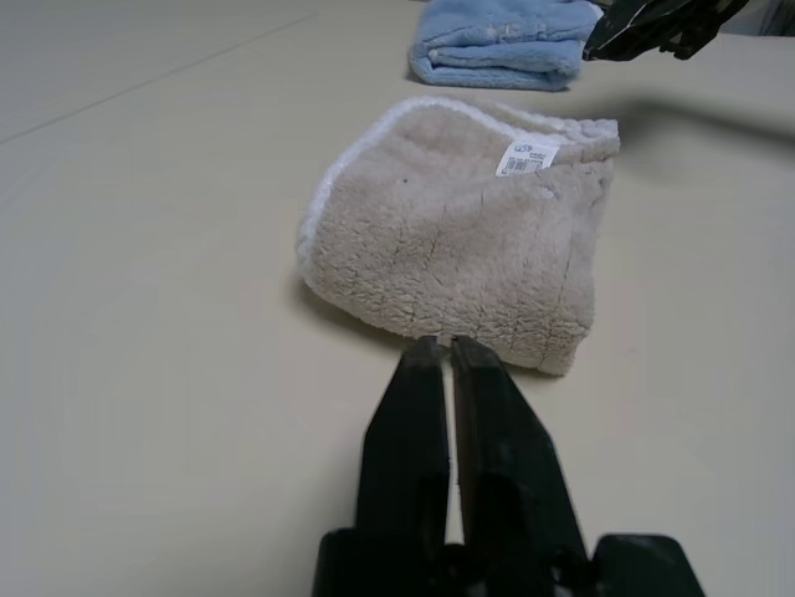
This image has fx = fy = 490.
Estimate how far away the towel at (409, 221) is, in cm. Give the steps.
True size ≈ 12.0 cm
Edges: (310, 207), (594, 249)
Size in pixels = √((594 − 310)² + (249 − 207)²) = 287 px
Depth = focal length × true size / size in pixels = 490 × 12.0 / 287 = 20.5 cm
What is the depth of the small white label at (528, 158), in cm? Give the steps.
True size ≈ 2.6 cm
Edges: (502, 158), (553, 158)
Size in pixels = 553 − 502 = 51 px
Depth = focal length × true size / size in pixels = 490 × 2.6 / 51 = 25.0 cm
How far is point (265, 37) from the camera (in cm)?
56.3
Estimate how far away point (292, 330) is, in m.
0.22
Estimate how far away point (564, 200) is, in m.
0.21
